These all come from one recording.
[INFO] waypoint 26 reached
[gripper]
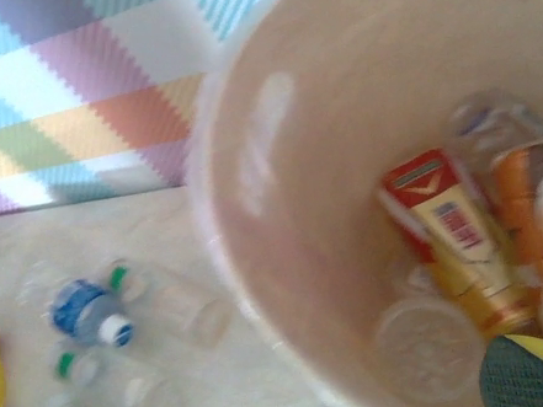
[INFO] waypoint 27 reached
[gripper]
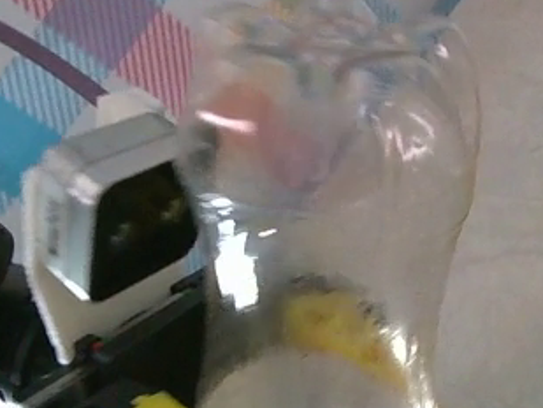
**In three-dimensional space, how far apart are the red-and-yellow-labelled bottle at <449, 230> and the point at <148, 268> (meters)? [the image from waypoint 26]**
About 0.333 m

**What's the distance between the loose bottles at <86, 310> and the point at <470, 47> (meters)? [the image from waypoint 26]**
About 0.433 m

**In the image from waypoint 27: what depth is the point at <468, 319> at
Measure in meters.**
About 0.527 m

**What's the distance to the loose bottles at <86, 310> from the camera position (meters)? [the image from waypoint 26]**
About 0.506 m

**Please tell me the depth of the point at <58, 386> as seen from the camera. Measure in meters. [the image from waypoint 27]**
About 0.204 m

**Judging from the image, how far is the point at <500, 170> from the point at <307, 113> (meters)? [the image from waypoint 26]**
About 0.112 m

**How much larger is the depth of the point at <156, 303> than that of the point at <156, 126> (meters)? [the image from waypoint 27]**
About 0.029 m

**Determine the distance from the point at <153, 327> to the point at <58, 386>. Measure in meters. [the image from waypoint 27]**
About 0.030 m

